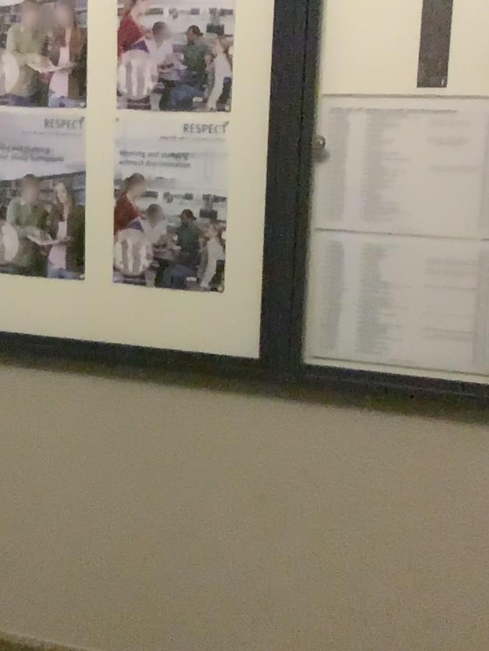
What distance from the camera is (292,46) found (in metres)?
2.53

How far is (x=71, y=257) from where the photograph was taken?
283cm

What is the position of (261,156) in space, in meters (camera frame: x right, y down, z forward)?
(0.04, -0.39, 2.63)

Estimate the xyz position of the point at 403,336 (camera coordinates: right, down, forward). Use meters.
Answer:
(0.36, 0.02, 2.60)

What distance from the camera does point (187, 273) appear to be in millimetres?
2741

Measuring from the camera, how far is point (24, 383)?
115 inches

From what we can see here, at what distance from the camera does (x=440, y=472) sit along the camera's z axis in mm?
2633

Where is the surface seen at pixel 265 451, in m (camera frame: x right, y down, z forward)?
(0.05, 0.31, 2.76)

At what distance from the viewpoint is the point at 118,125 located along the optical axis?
273 cm

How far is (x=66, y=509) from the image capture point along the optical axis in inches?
117

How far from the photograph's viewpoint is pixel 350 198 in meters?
2.58

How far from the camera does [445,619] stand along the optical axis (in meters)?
2.68
